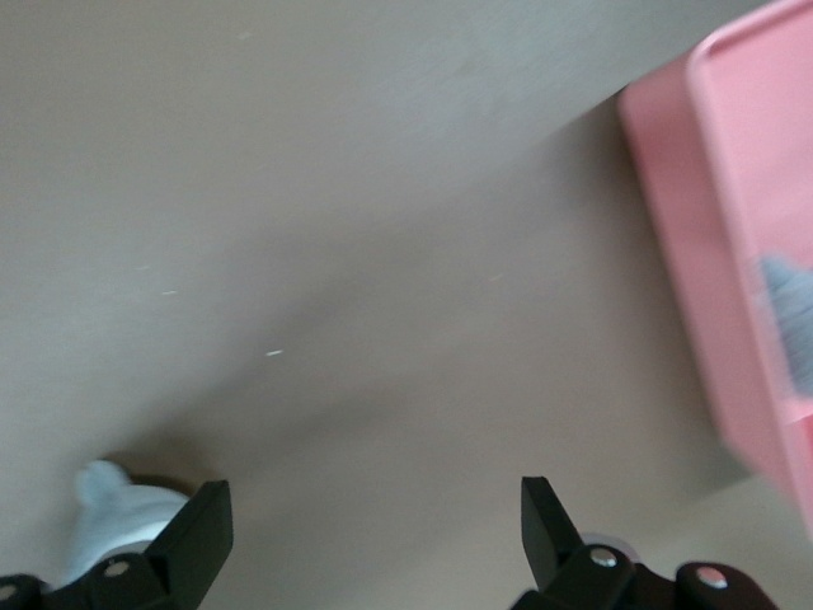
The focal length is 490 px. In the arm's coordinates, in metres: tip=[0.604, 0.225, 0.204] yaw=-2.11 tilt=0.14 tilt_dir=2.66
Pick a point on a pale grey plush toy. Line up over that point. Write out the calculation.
Pale grey plush toy: pixel (789, 282)
Going straight down, the gripper lands at: (389, 316)
Error right in the picture ~ 0.268 m
Error up in the picture ~ 0.029 m
Picture right, in the arm's axes = (cos(yaw), sin(yaw)) = (cos(-2.11), sin(-2.11)) = (-0.513, -0.858)
Picture up, in the arm's axes = (-sin(yaw), cos(yaw)) = (0.858, -0.513)
Move = error right * picture right + error up * picture up = 0.268 * (-0.513, -0.858) + 0.029 * (0.858, -0.513) = (-0.113, -0.245) m
Goal = tip + move = (0.604, 0.225) + (-0.113, -0.245) = (0.491, -0.020) m
Distance to move = sqrt((-0.113)**2 + (-0.245)**2) = 0.270 m
Lined up before the move (within 0.02 m)? 0.270 >= 0.02, so no
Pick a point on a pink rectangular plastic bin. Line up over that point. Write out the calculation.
Pink rectangular plastic bin: pixel (695, 139)
Going straight down, the gripper lands at: (389, 316)
Error right in the picture ~ 0.167 m
Error up in the picture ~ 0.118 m
Picture right, in the arm's axes = (cos(yaw), sin(yaw)) = (cos(-2.11), sin(-2.11)) = (-0.513, -0.858)
Picture up, in the arm's axes = (-sin(yaw), cos(yaw)) = (0.858, -0.513)
Move = error right * picture right + error up * picture up = 0.167 * (-0.513, -0.858) + 0.118 * (0.858, -0.513) = (0.016, -0.204) m
Goal = tip + move = (0.604, 0.225) + (0.016, -0.204) = (0.620, 0.021) m
Distance to move = sqrt(0.016**2 + (-0.204)**2) = 0.205 m
Lined up before the move (within 0.02 m)? 0.205 >= 0.02, so no
